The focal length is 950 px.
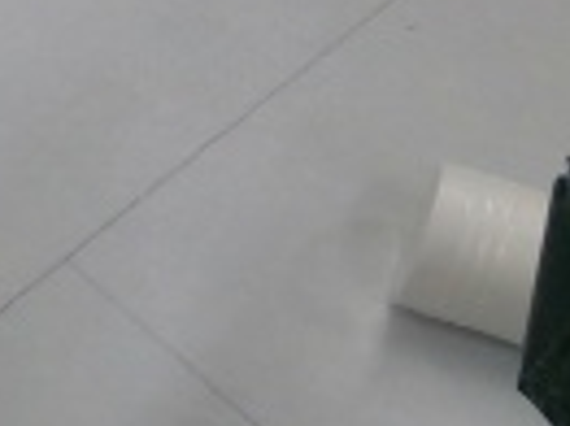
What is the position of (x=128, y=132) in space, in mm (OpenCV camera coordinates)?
(-30, -15, 180)

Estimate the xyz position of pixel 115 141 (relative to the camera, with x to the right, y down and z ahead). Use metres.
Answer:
(-0.032, -0.013, 0.179)

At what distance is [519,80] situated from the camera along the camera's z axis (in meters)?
0.204

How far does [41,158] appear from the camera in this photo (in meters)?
0.173

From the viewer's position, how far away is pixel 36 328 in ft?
0.500

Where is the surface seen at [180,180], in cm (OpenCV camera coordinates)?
(-2.0, -0.6, 17.5)

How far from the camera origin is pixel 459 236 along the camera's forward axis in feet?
0.498

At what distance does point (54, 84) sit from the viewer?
18.4 centimetres

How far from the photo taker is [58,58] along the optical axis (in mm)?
189

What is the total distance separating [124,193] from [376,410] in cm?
6.0

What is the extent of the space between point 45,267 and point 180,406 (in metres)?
0.035

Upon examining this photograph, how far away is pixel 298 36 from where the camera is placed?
20.2 cm

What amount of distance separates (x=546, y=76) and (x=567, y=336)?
114mm

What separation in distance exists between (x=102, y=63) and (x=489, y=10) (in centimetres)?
8.5

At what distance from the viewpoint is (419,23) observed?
0.210 metres

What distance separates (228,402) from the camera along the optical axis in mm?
150
